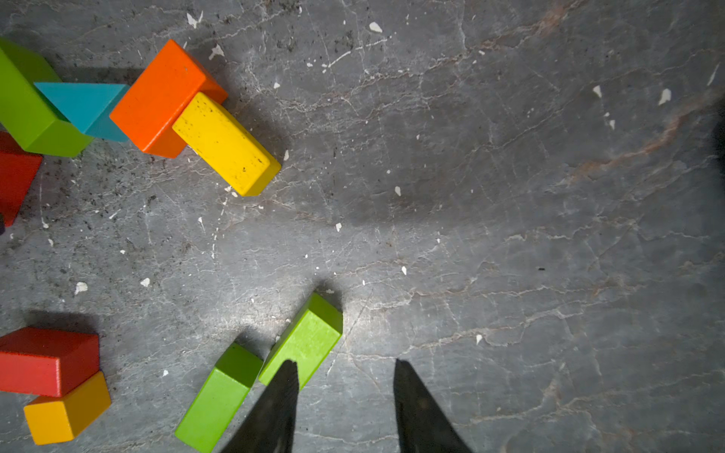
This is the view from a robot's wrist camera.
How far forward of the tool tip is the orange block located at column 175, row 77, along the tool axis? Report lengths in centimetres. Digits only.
10.9
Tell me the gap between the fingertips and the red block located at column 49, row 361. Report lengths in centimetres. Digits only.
22.9
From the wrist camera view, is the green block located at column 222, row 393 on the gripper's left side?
yes
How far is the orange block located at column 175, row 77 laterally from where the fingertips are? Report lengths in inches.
left: 4.2
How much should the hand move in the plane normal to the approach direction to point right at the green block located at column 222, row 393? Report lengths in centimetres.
left: 9.0, then down: 8.7
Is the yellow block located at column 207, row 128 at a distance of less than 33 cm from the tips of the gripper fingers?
yes
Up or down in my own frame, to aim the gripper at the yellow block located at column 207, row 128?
up
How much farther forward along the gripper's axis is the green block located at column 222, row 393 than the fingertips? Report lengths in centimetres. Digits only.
4.6
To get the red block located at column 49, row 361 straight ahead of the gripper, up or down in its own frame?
down
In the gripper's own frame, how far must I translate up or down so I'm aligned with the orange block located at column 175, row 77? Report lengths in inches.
up: 3.7
